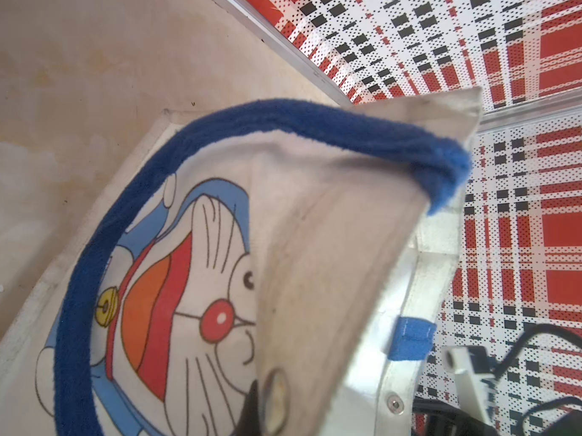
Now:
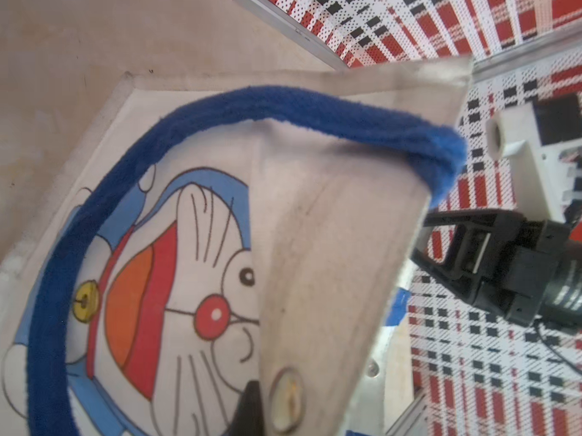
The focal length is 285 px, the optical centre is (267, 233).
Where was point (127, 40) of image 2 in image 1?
[175, 74]
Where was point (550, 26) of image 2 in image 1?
[537, 94]
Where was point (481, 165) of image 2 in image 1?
[472, 209]
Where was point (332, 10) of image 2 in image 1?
[348, 59]
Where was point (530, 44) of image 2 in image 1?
[518, 107]
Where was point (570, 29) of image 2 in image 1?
[553, 99]
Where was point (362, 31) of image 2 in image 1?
[372, 79]
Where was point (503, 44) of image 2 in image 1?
[495, 105]
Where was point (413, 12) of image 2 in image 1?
[419, 68]
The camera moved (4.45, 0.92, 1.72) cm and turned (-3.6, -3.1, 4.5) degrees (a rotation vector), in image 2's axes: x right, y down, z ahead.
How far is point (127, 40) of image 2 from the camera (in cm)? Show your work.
In image 1: (175, 74)
Lens distortion: small, but non-square pixels can throw off triangulation
Estimated depth ≈ 28.9 cm
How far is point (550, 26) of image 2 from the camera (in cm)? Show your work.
In image 1: (537, 94)
Lens distortion: small, but non-square pixels can throw off triangulation
Estimated depth ≈ 53.6 cm
